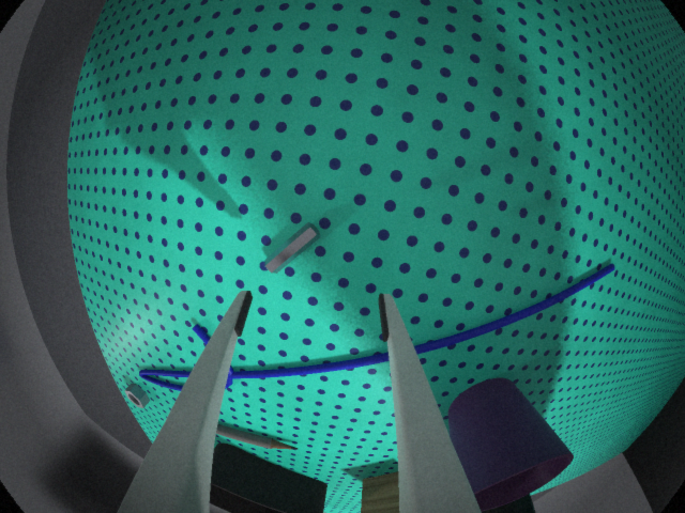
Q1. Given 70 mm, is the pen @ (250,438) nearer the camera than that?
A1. no

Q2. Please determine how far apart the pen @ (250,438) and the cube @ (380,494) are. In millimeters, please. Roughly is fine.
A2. around 140 mm

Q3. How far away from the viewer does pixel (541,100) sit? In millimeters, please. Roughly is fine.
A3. around 85 mm

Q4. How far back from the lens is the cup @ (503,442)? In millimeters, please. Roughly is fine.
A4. around 88 mm

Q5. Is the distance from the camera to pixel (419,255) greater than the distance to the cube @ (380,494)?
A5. no

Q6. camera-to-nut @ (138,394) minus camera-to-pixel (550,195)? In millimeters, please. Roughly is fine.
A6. around 82 mm

